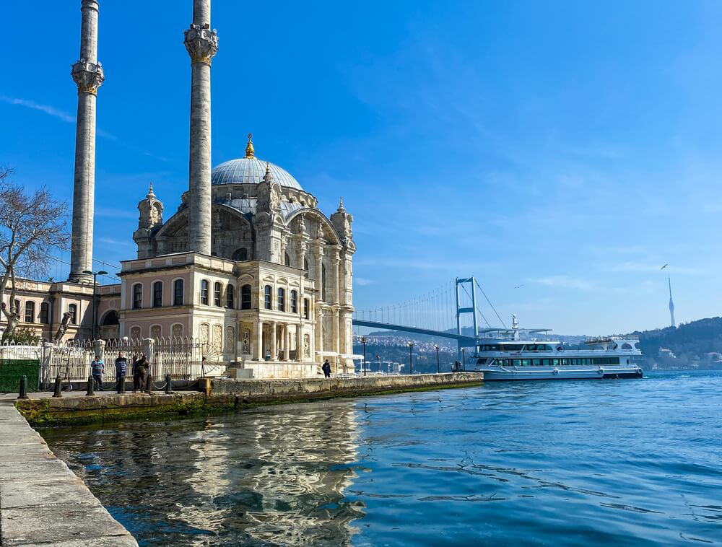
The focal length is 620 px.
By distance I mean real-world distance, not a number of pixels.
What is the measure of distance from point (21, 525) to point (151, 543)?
213 cm

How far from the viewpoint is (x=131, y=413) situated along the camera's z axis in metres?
17.8

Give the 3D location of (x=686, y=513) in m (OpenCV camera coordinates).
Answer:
(3.80, 2.80, 7.25)

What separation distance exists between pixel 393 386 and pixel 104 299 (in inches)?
749

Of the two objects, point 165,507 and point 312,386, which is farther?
point 312,386

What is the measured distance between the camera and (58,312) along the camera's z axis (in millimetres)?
37062

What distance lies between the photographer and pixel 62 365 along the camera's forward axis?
20.4 metres

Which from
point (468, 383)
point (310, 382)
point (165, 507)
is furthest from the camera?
point (468, 383)

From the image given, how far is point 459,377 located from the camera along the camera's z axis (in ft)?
148

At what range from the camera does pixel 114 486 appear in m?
8.30

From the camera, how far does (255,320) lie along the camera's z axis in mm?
31781

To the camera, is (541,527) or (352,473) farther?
(352,473)

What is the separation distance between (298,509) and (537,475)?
4134 mm

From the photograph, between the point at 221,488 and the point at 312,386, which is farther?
the point at 312,386

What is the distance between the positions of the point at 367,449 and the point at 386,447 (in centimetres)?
49

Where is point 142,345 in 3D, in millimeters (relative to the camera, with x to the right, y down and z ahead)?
(-7948, 2614, 22625)

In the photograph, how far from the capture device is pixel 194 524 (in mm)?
6375

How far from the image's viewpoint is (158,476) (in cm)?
902

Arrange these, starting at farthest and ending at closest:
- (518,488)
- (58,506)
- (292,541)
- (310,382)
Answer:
(310,382) → (518,488) → (292,541) → (58,506)

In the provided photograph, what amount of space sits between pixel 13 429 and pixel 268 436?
18.0 ft

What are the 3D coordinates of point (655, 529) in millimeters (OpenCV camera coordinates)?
(3100, 2690, 6535)

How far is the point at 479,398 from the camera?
30.2 metres

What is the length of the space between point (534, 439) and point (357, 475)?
5938 millimetres
